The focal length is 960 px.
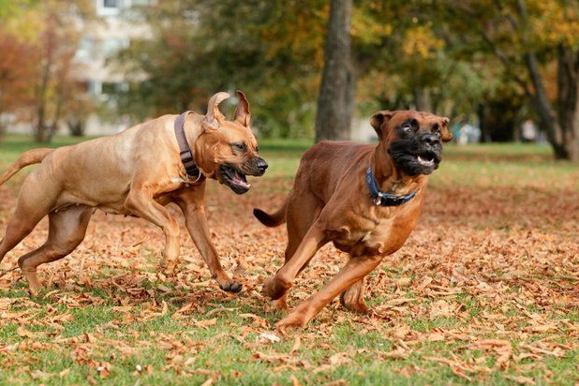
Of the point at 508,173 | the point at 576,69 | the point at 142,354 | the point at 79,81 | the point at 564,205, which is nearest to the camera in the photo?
the point at 142,354

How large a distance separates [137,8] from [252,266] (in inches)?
1501

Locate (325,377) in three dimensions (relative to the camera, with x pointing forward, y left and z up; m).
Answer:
(5.19, -0.19, -0.99)

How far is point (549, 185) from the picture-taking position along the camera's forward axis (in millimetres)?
19037

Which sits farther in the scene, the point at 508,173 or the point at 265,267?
the point at 508,173

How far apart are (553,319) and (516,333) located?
56 centimetres

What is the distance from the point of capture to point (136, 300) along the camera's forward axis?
7.28 metres

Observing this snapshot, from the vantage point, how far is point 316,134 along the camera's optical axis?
20.9 meters

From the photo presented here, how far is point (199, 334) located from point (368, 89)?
4108cm

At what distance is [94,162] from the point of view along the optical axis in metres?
7.05

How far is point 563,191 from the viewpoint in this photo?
17783 mm

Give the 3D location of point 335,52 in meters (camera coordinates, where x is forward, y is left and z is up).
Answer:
(20.02, -0.96, 2.91)

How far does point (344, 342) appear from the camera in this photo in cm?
600

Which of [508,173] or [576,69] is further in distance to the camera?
[576,69]

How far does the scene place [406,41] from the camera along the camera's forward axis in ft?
101

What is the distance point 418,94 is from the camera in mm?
47919

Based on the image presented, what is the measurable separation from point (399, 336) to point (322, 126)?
14.6 m

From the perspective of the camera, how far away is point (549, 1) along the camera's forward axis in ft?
80.1

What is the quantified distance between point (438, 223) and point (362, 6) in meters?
16.1

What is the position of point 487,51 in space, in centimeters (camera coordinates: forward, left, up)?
(3010, -613, 440)

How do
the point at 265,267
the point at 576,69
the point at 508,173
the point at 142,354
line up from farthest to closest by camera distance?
1. the point at 576,69
2. the point at 508,173
3. the point at 265,267
4. the point at 142,354

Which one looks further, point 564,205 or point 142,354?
point 564,205

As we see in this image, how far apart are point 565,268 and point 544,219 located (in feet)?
14.2
